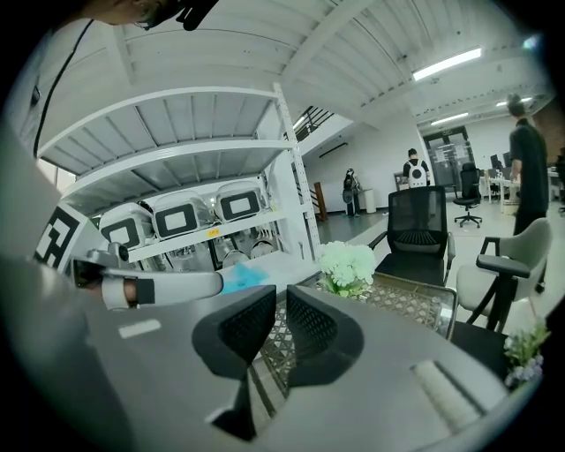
From where the camera sits, does the point at [334, 145] lie nearer than the point at [214, 142]? Reply YES or NO.
=> NO
Looking at this photo, what's the depth of the flowers at [346, 262]? Answer in metres. Just the number.
=> 0.255
Would you say the point at [294, 249] is behind the point at [370, 172], depth-wise, from the camera's view? Reply YES or NO.
=> NO
Pick the farther one: the point at [164, 207] or the point at [189, 185].
=> point at [189, 185]
Find the depth of the point at [350, 149]. Answer in metres. Just the number.
=> 3.712
Report the point-to-point distance between the flowers at [346, 262] and the point at [214, 142]. Answer in metres. Just the number.
=> 0.760
Give me the direct distance from the point at [189, 185] to the point at [164, 207]. Answer in metres. Just the number.
=> 0.501
